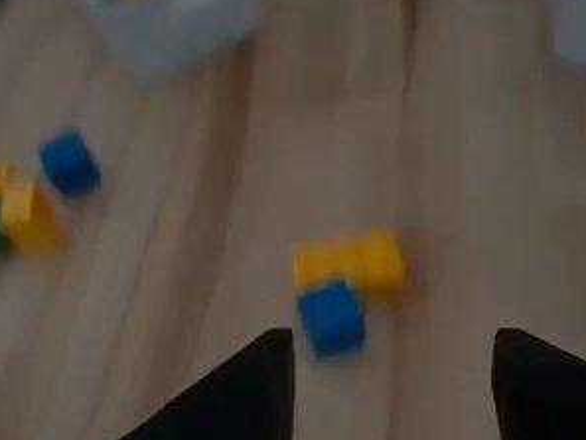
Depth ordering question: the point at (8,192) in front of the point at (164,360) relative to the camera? no
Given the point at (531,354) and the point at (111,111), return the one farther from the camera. the point at (111,111)
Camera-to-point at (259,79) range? ~51.1 cm
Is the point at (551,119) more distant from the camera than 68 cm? no
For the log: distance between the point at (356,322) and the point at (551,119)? ~22.0 cm
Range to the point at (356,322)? ~33.9 cm
